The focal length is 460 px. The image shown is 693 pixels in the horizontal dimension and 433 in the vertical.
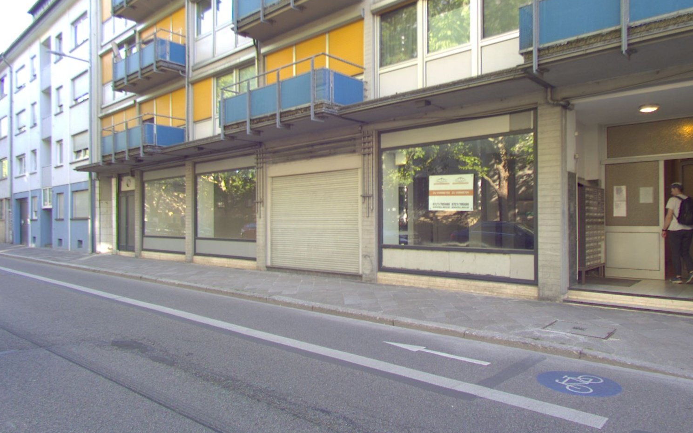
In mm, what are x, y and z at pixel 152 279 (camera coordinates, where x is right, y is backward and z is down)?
(-5227, -12629, 1649)

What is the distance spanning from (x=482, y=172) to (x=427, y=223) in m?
5.29

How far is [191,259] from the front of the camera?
1581 centimetres

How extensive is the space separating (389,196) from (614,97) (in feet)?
15.8

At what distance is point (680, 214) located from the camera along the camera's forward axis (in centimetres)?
835

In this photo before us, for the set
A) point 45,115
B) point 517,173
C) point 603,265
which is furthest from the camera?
point 45,115

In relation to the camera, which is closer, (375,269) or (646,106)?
(646,106)

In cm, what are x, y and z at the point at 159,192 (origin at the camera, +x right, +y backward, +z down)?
(-763, -1908, -93)

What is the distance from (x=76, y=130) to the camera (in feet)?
76.4

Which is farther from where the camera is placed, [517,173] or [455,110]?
[517,173]

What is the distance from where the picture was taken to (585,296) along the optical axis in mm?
7714

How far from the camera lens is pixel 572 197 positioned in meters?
7.93

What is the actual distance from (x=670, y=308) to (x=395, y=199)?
569cm

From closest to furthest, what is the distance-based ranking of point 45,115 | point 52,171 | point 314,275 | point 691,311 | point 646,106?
point 691,311 → point 646,106 → point 314,275 → point 52,171 → point 45,115

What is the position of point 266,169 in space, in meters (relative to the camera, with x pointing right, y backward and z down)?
(-2.24, -13.13, -1.30)

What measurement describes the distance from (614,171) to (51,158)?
27418 millimetres

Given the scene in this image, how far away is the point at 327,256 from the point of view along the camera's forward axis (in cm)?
1153

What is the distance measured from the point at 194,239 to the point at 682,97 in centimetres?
1380

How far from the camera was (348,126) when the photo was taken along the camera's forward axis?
35.9 feet

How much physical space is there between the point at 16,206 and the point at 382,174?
31360mm

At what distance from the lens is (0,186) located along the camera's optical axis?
34213 mm

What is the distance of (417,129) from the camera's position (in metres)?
9.72

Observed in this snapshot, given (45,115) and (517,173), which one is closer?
(517,173)
